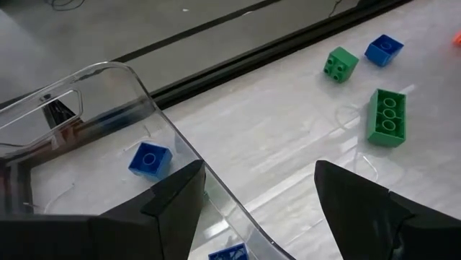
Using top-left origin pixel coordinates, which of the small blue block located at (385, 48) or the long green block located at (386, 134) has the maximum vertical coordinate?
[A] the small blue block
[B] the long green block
B
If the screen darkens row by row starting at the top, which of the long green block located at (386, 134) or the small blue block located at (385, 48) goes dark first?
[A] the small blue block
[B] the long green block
A
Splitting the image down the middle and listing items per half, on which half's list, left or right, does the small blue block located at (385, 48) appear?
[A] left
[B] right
B
